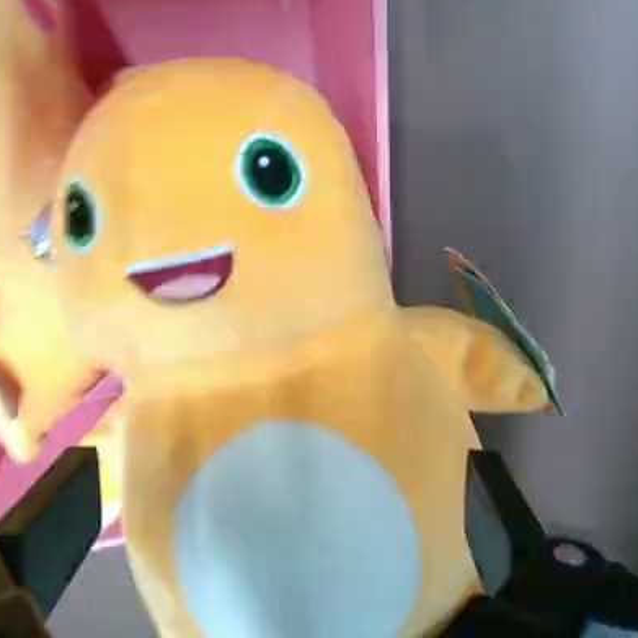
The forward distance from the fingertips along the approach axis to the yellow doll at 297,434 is 4.1 centimeters.
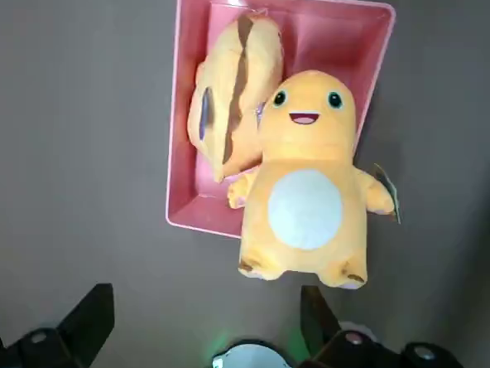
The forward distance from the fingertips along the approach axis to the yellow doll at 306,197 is 18.2 centimeters.
